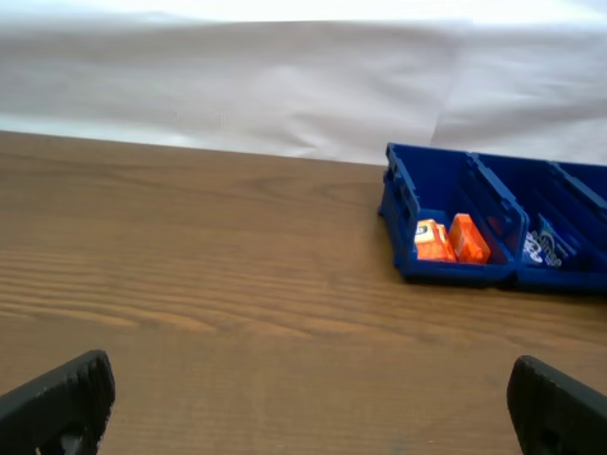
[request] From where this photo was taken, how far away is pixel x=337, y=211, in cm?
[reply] Pixel x=337, y=211 lies at roughly 49.8 centimeters from the camera.
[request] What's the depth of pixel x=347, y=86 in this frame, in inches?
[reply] Pixel x=347, y=86 has a depth from the camera of 21.9 inches.
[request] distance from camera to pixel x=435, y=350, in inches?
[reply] The distance between the lens and pixel x=435, y=350 is 12.9 inches.
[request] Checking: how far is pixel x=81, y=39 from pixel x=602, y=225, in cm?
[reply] The vector from pixel x=81, y=39 to pixel x=602, y=225 has a length of 64.3 centimeters.
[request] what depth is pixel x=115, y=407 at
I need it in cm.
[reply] In this image, the depth of pixel x=115, y=407 is roughly 26.0 centimeters.
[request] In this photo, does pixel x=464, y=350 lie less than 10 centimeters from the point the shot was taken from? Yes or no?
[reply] No
